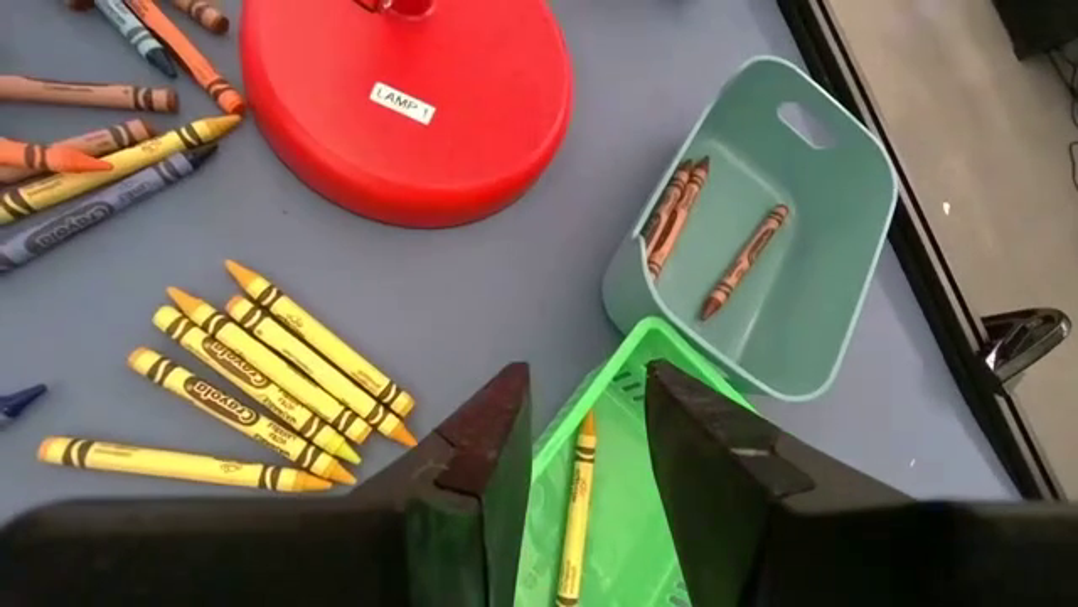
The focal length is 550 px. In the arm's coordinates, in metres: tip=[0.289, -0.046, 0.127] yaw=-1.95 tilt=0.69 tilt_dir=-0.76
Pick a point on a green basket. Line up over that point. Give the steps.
Green basket: at (630, 558)
Going straight down, the gripper lands at: (471, 429)
Offset right in the picture ≈ 0.075 m
Offset up in the picture ≈ -0.055 m
Picture right, in the arm's axes = (cos(yaw), sin(yaw)) = (cos(-1.95), sin(-1.95)) = (-0.370, -0.929)
Picture up, in the arm's axes = (-sin(yaw), cos(yaw)) = (0.929, -0.370)
Move = offset right · picture right + offset up · picture up = 0.075 · (-0.370, -0.929) + (-0.055) · (0.929, -0.370) = (-0.079, -0.049) m
Goal = tip + move = (0.289, -0.046) + (-0.079, -0.049) = (0.210, -0.095) m
Length of the move = √((-0.079)² + (-0.049)²) = 0.093 m
Already lined up (within 0.02 m)? 0.093 ≥ 0.02, so no
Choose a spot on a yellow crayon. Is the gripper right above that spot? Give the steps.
Yellow crayon: at (174, 322)
Going straight down, the gripper lands at: (471, 429)
Offset right in the picture ≈ -0.114 m
Offset up in the picture ≈ 0.035 m
Picture right, in the arm's axes = (cos(yaw), sin(yaw)) = (cos(-1.95), sin(-1.95)) = (-0.370, -0.929)
Picture up, in the arm's axes = (-sin(yaw), cos(yaw)) = (0.929, -0.370)
Move = offset right · picture right + offset up · picture up = -0.114 · (-0.370, -0.929) + 0.035 · (0.929, -0.370) = (0.075, 0.093) m
Goal = tip + move = (0.289, -0.046) + (0.075, 0.093) = (0.364, 0.047) m
Length of the move = √(0.075² + 0.093²) = 0.119 m
Lined up (within 0.02 m)? 0.119 ≥ 0.02, so no
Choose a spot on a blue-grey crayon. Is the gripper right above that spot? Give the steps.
Blue-grey crayon: at (42, 233)
Going straight down, the gripper lands at: (471, 429)
Offset right in the picture ≈ -0.159 m
Offset up in the picture ≈ 0.064 m
Picture right, in the arm's axes = (cos(yaw), sin(yaw)) = (cos(-1.95), sin(-1.95)) = (-0.370, -0.929)
Picture up, in the arm's axes = (-sin(yaw), cos(yaw)) = (0.929, -0.370)
Move = offset right · picture right + offset up · picture up = -0.159 · (-0.370, -0.929) + 0.064 · (0.929, -0.370) = (0.118, 0.124) m
Goal = tip + move = (0.289, -0.046) + (0.118, 0.124) = (0.407, 0.078) m
Length of the move = √(0.118² + 0.124²) = 0.171 m
Lined up (within 0.02 m)? 0.171 ≥ 0.02, so no
